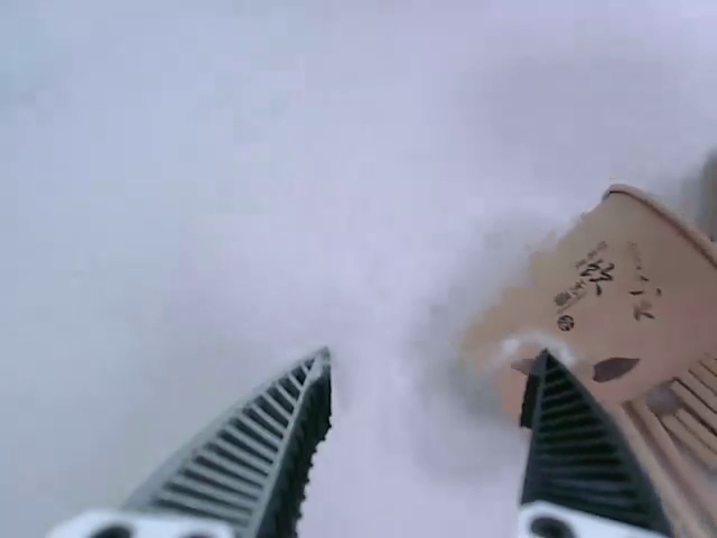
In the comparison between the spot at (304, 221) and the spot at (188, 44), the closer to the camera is the spot at (304, 221).
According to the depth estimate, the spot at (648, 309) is 148 millimeters from the camera.
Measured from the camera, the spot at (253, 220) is 257 millimeters away.
